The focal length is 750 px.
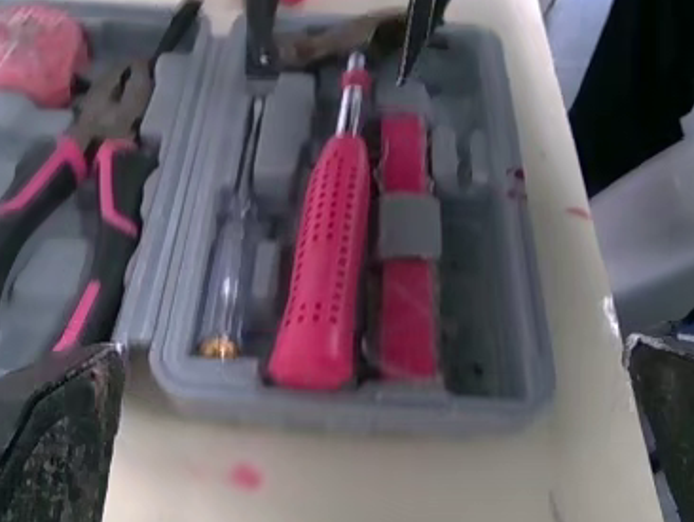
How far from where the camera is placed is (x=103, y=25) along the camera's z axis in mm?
327

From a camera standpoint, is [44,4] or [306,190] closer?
[306,190]

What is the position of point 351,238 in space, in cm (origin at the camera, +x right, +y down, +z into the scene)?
(0.2, -0.7, 24.6)

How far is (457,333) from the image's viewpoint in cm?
24.1

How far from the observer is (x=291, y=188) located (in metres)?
0.272

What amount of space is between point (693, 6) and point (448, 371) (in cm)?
74.5

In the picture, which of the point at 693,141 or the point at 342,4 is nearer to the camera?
the point at 342,4

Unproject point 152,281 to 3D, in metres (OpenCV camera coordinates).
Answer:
(-0.062, 0.007, 0.235)

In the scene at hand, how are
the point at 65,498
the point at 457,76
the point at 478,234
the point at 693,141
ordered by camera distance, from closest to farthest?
1. the point at 65,498
2. the point at 478,234
3. the point at 457,76
4. the point at 693,141

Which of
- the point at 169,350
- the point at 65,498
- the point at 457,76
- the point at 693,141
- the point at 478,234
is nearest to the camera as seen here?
the point at 65,498

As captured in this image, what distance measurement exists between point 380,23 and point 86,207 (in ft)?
0.483

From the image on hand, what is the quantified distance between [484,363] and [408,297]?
3.2 cm

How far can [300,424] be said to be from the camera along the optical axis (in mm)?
216

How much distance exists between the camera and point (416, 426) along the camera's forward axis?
21.4cm

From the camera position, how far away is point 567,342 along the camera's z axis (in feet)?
0.827

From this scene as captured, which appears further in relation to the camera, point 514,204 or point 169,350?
point 514,204

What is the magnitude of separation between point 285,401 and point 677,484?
0.130 meters

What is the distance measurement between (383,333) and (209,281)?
59 millimetres

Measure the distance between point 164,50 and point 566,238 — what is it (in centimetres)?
18.3

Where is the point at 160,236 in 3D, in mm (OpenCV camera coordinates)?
(-62, -8, 247)

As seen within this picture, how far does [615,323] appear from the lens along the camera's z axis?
0.860ft

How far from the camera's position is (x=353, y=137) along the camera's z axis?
0.272m

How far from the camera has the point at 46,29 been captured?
316 mm
